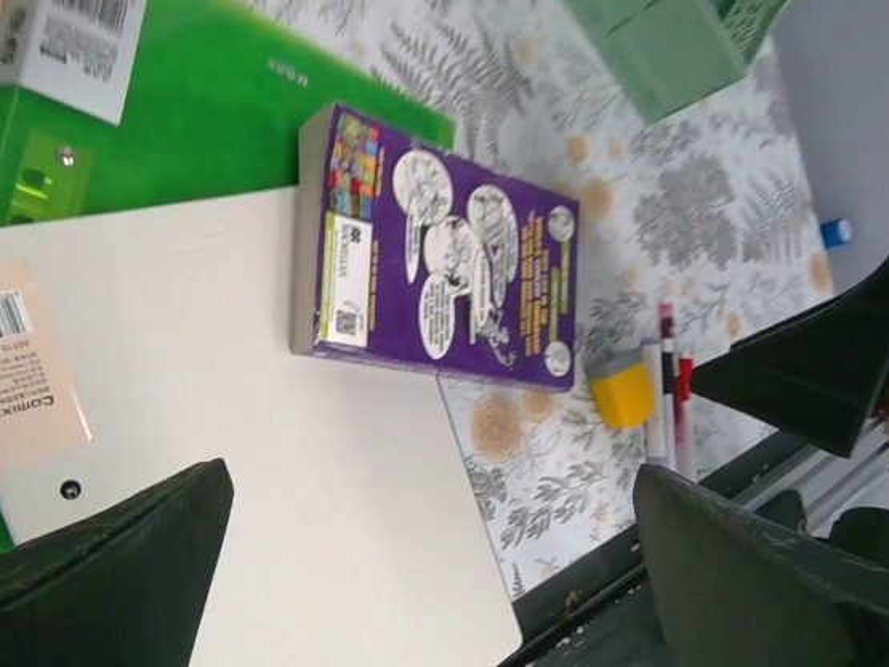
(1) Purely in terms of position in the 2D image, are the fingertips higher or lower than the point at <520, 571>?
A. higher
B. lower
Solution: A. higher
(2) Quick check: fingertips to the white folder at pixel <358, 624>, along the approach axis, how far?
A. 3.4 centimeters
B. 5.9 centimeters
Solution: B. 5.9 centimeters
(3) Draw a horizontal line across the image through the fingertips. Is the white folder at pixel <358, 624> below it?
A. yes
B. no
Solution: A. yes
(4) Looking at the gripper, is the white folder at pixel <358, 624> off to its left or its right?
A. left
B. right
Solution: A. left
